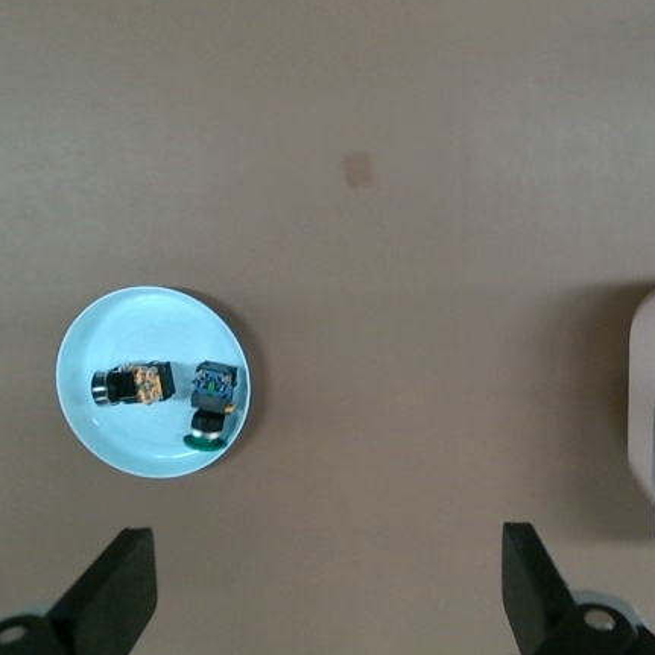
camera depth of the light blue plate near (137, 322): 55.9 centimetres
estimated width of the light blue plate near (137, 322): 18.4 centimetres
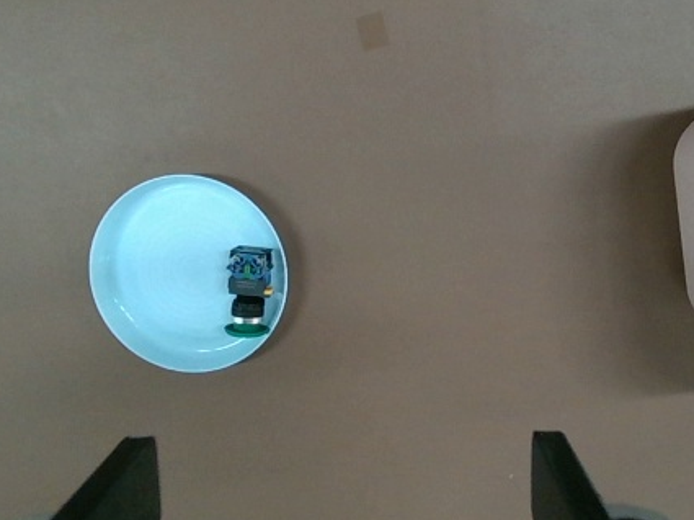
camera depth of the light blue plate near (164, 241): 58.9 centimetres
